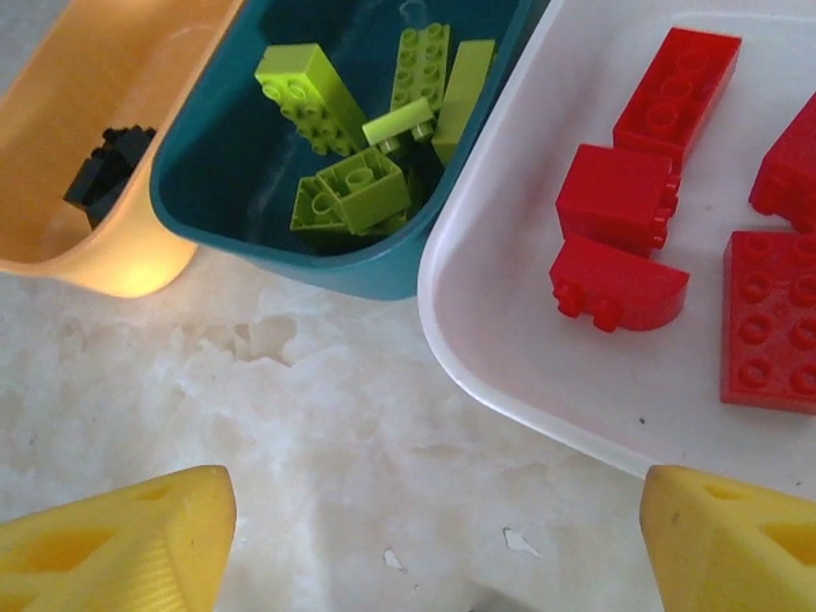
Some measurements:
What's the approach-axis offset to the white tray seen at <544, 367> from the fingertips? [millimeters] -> around 122 millimeters
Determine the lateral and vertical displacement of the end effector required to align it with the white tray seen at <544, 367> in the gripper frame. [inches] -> right by 1.8 inches and down by 2.2 inches
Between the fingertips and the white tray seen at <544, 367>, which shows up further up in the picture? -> the white tray seen at <544, 367>
